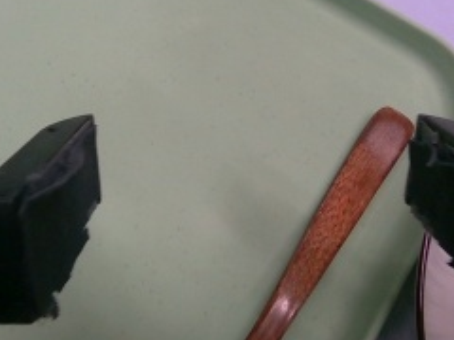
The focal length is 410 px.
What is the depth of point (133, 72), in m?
0.17
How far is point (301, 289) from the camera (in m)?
0.14
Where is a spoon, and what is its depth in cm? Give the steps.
Pixel: (333, 220)
Edge pixels: (312, 219), (346, 240)
Size in pixels = √((346 - 312)² + (240 - 219)²) = 40 px
Actual size ≈ 1.3 cm
Distance from the camera = focal length · actual size / size in pixels = 410 · 1.3 / 40 = 13.3 cm
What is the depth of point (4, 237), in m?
0.07
